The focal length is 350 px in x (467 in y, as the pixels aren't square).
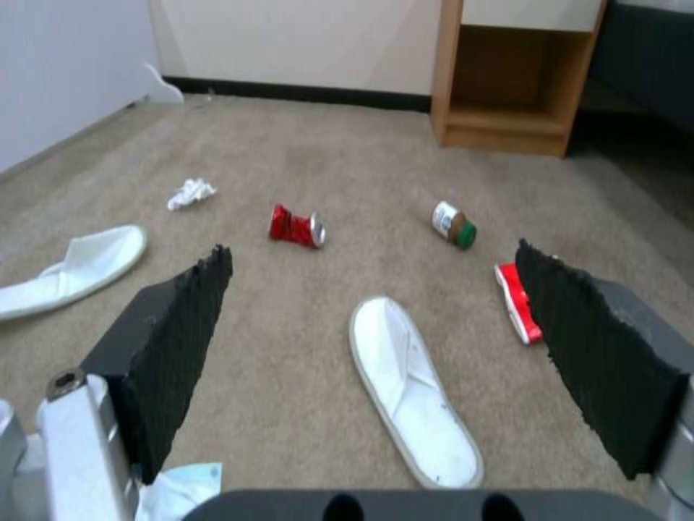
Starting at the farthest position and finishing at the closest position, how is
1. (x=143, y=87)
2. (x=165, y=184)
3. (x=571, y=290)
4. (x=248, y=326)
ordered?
(x=143, y=87) > (x=165, y=184) > (x=248, y=326) > (x=571, y=290)

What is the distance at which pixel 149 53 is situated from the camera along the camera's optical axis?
136.1cm

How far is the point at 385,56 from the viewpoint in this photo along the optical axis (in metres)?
1.350

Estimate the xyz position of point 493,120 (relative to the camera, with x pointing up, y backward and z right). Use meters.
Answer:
(0.339, -1.120, 0.465)

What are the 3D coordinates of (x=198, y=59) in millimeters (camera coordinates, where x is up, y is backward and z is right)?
(613, -1416, -601)

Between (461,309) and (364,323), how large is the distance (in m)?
0.184

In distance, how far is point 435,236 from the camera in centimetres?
76.9

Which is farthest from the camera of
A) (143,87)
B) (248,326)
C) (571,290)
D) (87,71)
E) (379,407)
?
(143,87)

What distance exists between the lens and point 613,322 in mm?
84

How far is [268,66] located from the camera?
1.402 meters

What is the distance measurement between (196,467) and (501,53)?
1.345 meters

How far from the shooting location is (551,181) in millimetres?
986

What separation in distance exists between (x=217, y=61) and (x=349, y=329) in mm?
1209

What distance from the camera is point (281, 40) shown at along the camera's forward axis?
1360mm

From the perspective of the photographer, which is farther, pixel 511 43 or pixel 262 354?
pixel 511 43

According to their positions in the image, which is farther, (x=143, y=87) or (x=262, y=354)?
(x=143, y=87)

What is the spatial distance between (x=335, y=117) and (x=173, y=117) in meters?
0.575

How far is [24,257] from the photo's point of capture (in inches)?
26.16

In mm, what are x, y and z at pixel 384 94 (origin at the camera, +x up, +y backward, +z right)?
(501, -1402, 147)

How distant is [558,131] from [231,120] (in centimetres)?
108.4

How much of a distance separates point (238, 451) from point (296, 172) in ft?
2.152

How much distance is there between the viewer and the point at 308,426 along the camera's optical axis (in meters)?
0.446

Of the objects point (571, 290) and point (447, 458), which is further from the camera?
point (447, 458)
